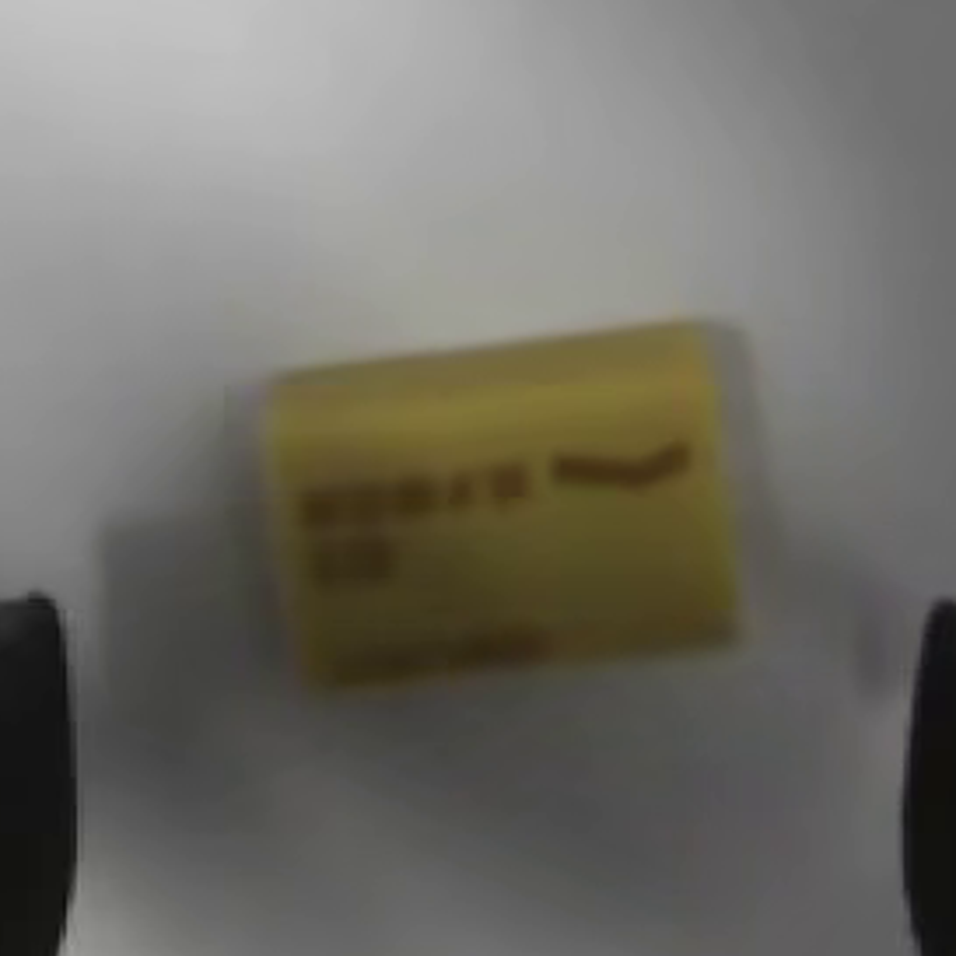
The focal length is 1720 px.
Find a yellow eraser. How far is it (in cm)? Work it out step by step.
Location: (499, 506)
Edges: (276, 536), (727, 481)
Size in pixels = sqrt((727 - 276)**2 + (536 - 481)**2) = 454 px
Actual size ~ 3.2 cm
Depth = focal length * actual size / size in pixels = 1720 * 3.2 / 454 = 12.1 cm
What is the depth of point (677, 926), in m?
0.140
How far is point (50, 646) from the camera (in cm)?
11.3
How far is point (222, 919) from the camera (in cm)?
14.1
